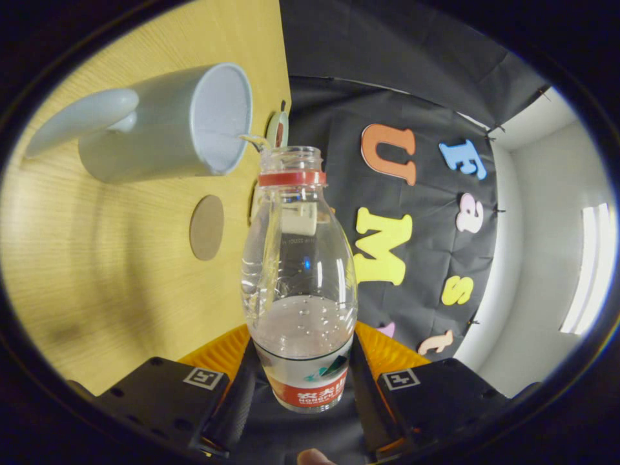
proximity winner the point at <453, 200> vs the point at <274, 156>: The point at <274, 156>
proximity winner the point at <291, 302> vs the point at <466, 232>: The point at <291, 302>
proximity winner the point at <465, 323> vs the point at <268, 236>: The point at <268, 236>
